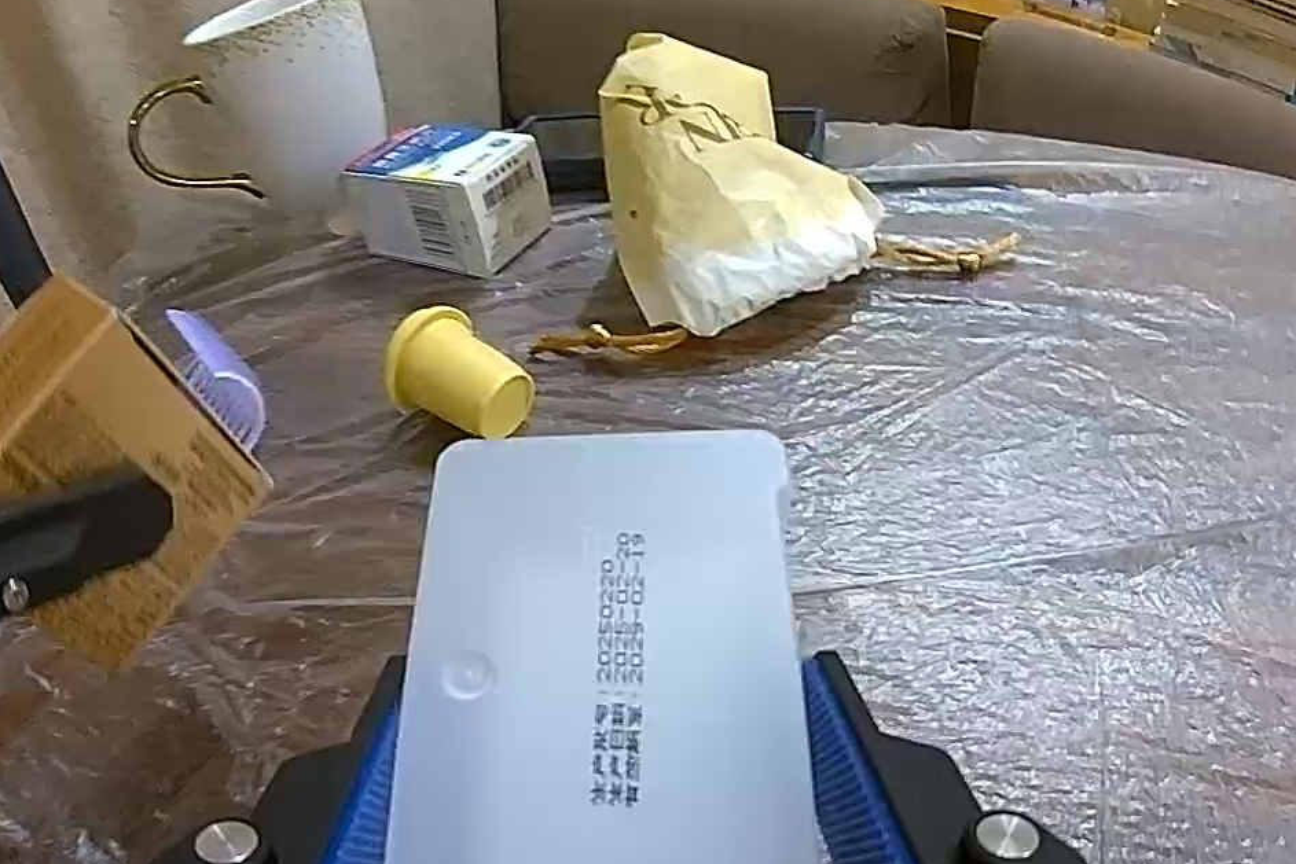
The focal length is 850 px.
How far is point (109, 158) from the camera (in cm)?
114.6
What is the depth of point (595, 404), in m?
0.28
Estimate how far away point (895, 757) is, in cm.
8.8
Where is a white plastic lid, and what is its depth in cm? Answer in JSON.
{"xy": [601, 787], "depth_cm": 10.0}
